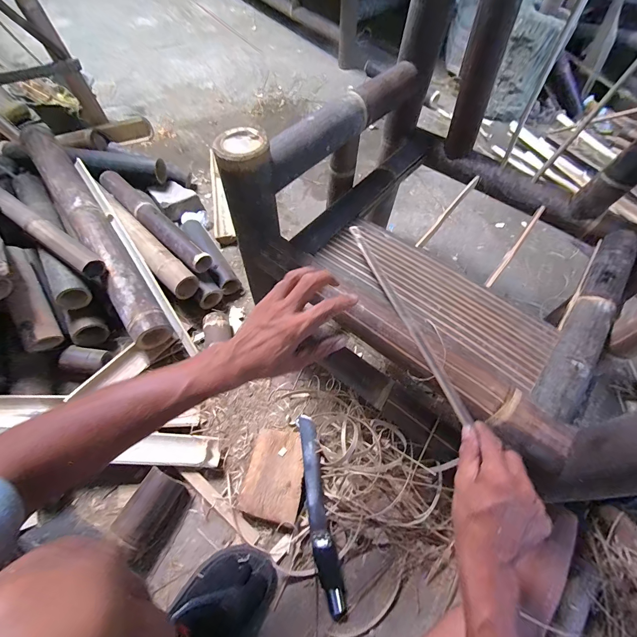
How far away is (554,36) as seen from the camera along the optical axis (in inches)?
44.64

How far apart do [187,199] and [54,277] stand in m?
0.437

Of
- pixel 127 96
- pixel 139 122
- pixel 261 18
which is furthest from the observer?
pixel 261 18

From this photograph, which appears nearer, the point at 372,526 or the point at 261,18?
the point at 372,526

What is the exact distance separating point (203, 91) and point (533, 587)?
6.333 ft

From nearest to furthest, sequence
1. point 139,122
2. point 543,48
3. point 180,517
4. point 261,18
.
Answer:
point 180,517 → point 139,122 → point 543,48 → point 261,18

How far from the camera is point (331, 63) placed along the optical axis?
166.7 centimetres

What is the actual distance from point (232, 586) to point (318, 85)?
1.891m

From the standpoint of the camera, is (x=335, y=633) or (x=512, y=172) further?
(x=512, y=172)

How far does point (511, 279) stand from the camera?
0.954 meters

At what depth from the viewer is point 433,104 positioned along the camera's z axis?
140.3cm

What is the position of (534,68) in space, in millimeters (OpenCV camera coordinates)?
(806, -933, 1210)

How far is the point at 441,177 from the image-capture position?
48.26 inches

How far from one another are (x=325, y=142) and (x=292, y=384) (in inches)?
20.20

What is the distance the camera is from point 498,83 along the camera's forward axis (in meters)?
1.304

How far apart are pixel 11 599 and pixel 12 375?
27.11 inches

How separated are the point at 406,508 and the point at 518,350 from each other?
39.3 centimetres

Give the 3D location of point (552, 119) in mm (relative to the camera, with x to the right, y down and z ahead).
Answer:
(995, -846, 1379)

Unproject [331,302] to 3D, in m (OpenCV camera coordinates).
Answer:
(0.015, -0.018, 0.374)

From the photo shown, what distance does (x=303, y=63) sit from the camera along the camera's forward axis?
1.632 metres

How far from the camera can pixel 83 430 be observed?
1.002 ft

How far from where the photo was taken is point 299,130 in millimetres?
496

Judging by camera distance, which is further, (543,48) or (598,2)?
(598,2)
